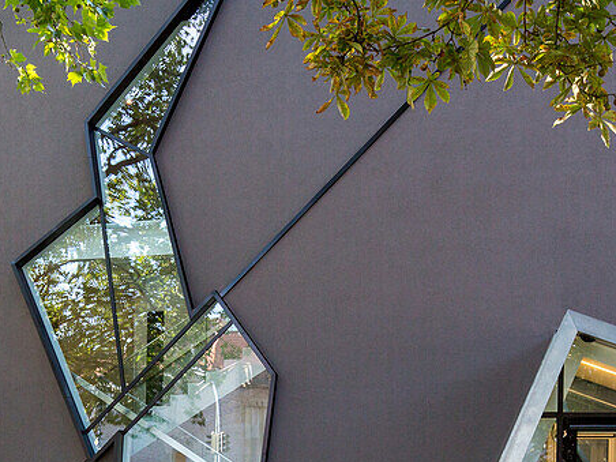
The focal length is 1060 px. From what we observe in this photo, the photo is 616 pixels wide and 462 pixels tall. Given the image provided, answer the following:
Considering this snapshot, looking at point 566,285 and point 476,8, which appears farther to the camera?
point 566,285

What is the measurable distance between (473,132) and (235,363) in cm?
352

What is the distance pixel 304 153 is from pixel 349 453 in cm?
320

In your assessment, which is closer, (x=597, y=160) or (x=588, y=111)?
(x=588, y=111)

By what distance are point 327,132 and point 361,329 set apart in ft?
7.02

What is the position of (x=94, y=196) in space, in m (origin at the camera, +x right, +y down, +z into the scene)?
(-2.48, -0.39, 12.14)

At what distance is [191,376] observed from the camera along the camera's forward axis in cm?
1172

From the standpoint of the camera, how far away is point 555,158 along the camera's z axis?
11219 millimetres

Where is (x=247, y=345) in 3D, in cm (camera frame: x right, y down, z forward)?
(-67, 124, 1156)

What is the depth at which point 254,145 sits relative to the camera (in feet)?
38.7

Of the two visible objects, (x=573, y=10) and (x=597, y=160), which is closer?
(x=573, y=10)

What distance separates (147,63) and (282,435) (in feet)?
14.7

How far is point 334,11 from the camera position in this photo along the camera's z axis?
627 cm

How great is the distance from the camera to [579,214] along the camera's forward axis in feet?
36.6

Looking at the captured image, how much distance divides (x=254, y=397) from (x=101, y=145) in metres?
3.40

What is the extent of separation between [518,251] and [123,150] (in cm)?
450

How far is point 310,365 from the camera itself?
11.4 metres

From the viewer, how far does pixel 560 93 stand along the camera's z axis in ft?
20.2

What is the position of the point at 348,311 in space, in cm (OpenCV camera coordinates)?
(41, 84, 1141)

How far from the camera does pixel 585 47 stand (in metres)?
5.78

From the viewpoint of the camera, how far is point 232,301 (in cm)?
1165
